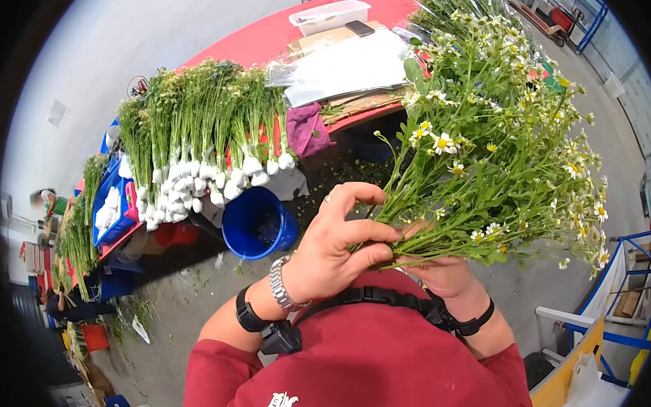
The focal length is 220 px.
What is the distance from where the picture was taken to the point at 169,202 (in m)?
0.800

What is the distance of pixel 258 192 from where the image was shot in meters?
1.143

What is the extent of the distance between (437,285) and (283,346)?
201 millimetres

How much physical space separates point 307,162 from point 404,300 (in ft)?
4.575

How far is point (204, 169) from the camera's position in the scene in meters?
0.787

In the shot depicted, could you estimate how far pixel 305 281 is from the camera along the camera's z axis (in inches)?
8.64

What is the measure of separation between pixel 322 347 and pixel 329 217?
0.565ft

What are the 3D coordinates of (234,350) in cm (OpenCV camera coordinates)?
(-13.3, 20.5, 24.5)

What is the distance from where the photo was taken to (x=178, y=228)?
1.411 metres

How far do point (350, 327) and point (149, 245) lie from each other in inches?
79.02

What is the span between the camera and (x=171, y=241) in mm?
1559

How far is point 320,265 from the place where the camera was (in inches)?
8.38

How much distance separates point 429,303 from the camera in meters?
0.322

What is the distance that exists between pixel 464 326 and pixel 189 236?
1.873 m

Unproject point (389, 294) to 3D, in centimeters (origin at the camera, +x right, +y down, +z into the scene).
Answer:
(10.0, 14.4, 32.1)

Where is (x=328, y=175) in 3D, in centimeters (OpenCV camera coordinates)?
(2.3, -20.6, 160.8)

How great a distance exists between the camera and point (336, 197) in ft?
0.762
